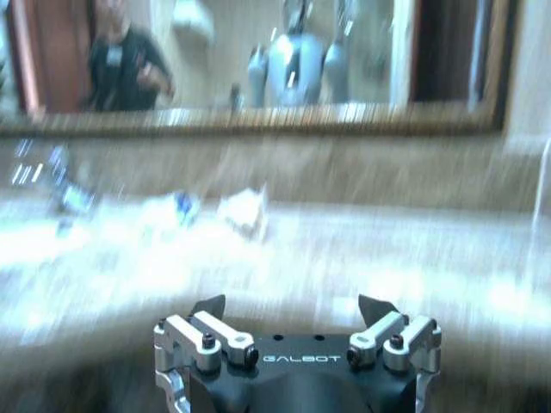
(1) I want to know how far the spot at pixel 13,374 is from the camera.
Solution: about 11.8 in
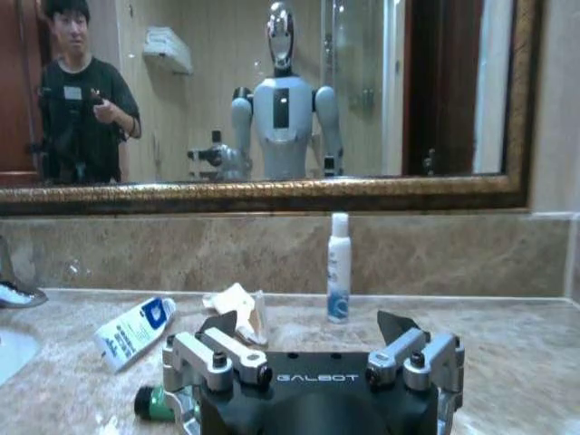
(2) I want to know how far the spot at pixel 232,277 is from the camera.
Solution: about 24.6 in
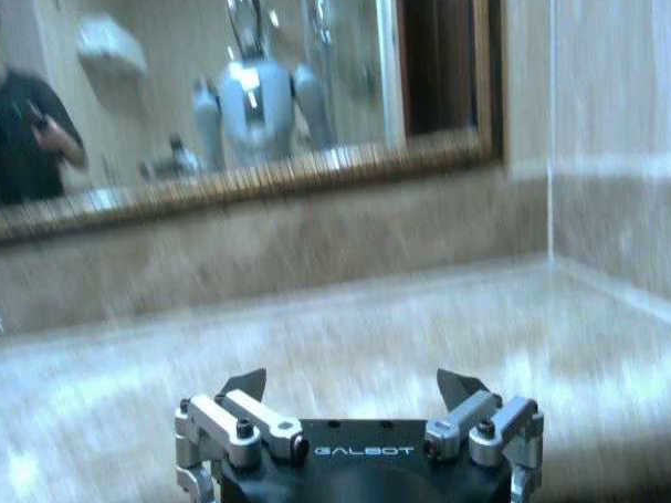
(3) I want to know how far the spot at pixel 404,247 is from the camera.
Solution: about 24.7 in
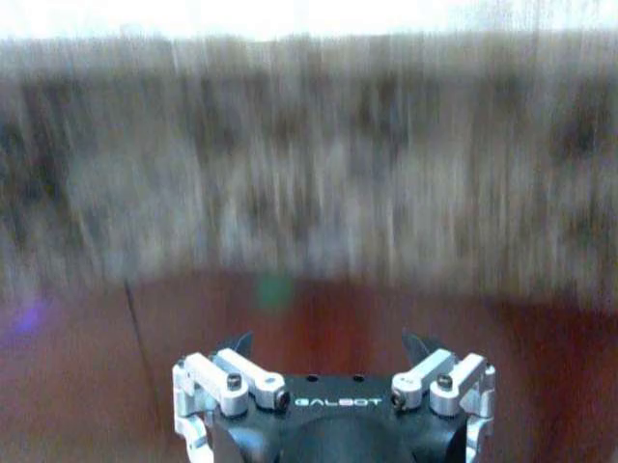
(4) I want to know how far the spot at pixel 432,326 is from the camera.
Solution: about 16.1 in
